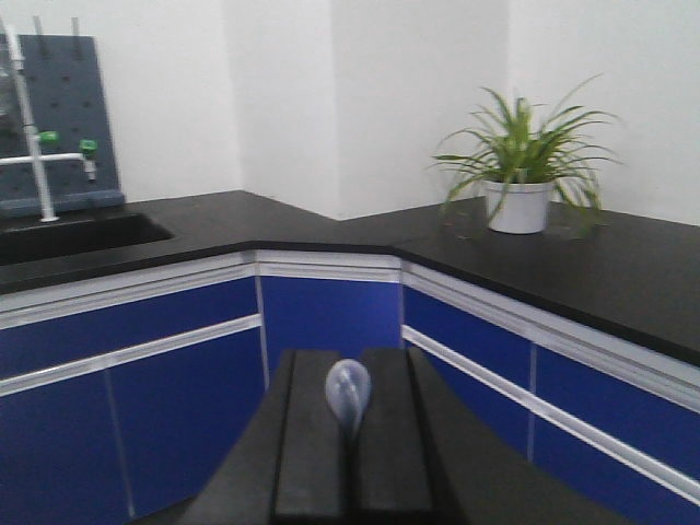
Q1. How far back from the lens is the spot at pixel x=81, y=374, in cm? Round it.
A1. 117

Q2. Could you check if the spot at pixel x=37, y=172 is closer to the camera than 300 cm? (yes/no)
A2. yes

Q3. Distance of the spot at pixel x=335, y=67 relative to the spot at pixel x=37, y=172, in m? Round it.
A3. 0.89

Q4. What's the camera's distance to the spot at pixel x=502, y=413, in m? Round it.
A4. 1.06

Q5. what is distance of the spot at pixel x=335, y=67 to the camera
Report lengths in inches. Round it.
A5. 54

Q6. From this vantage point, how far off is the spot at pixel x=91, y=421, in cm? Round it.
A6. 120

